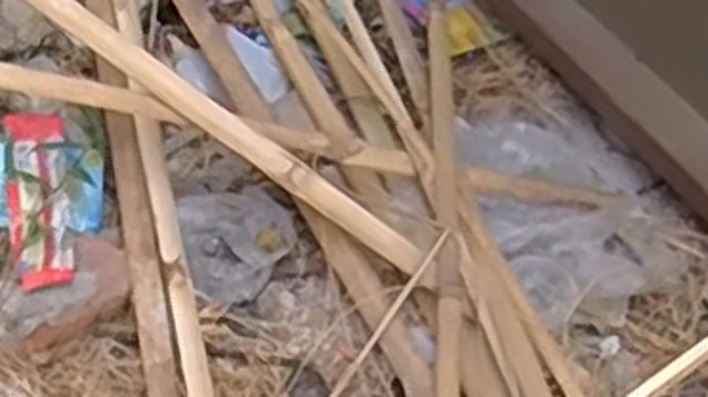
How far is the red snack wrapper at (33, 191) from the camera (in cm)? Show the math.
Edge pixels: (30, 112), (44, 289)
Physical size: about 16.4 cm
Size in the image = sqrt((44 - 30)^2 + (289 - 112)^2) = 178 px
Focal length: about 1070 px
Depth = focal length * physical size / size in the image = 1070 * 16.4 / 178 = 98.6 cm
